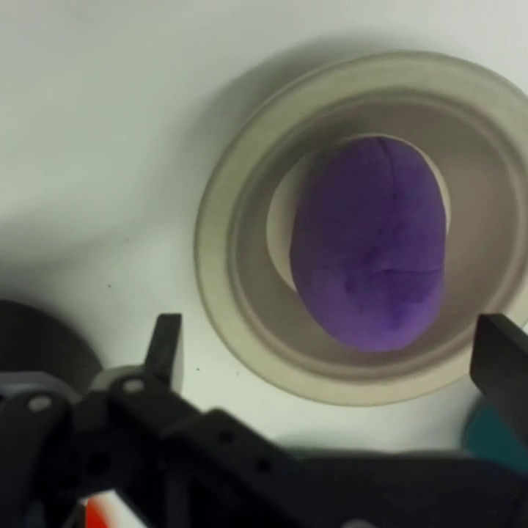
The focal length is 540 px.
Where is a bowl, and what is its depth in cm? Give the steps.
Position in the image: (427, 100)
Endpoints: (232, 352), (527, 98)
Apparent size = √((527 − 232)² + (352 − 98)²) = 389 px
Physical size ≈ 16.0 cm
Distance = focal length × physical size / apparent size = 540 × 16.0 / 389 = 22.2 cm
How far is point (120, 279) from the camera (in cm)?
26.7
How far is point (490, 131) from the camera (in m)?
0.217
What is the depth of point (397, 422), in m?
0.313
